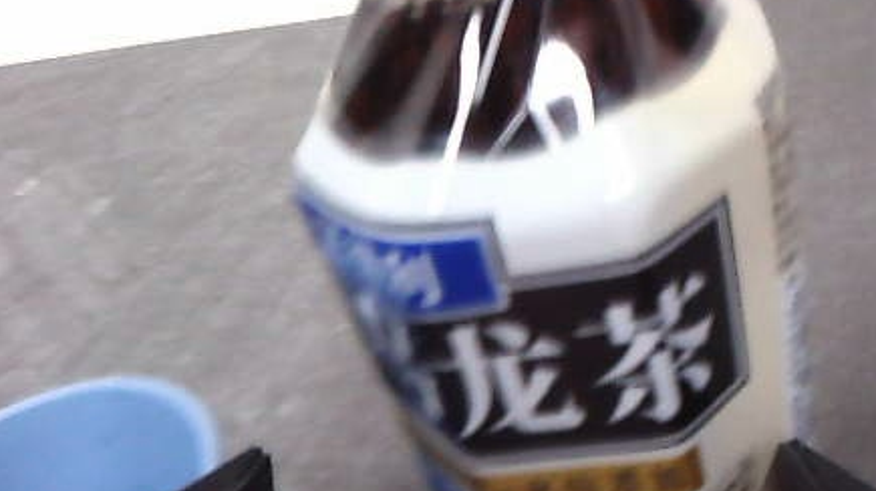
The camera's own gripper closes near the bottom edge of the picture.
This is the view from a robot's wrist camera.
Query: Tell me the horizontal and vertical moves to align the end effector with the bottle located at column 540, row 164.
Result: Go 0.0 inches right and 1.9 inches up.
